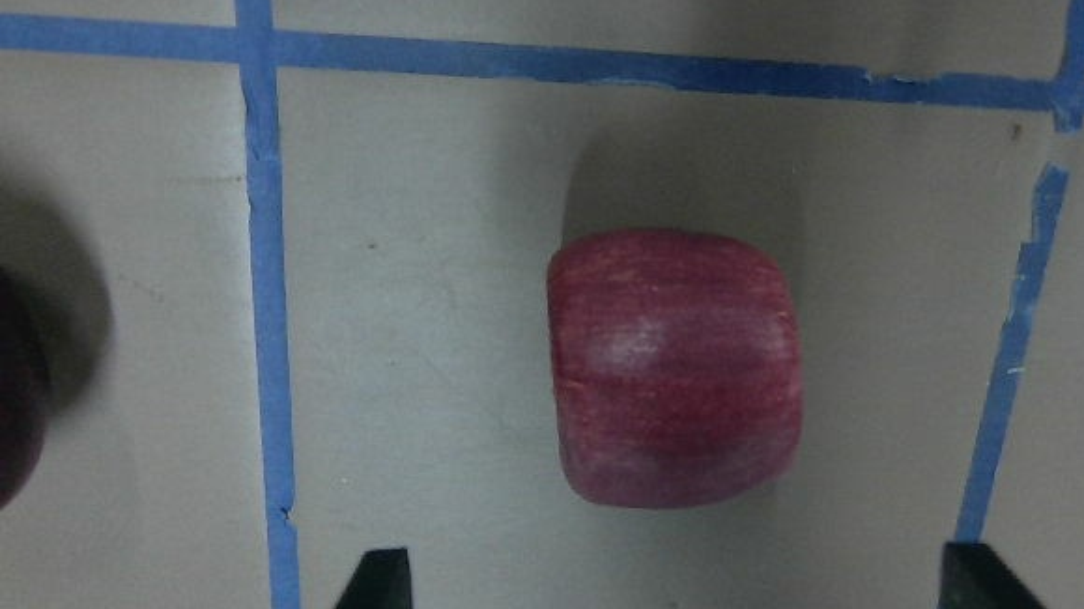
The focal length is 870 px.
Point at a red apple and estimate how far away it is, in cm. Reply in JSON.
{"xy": [670, 324], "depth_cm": 21.2}
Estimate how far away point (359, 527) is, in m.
0.299
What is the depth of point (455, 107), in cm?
25.3
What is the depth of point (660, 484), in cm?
21.9
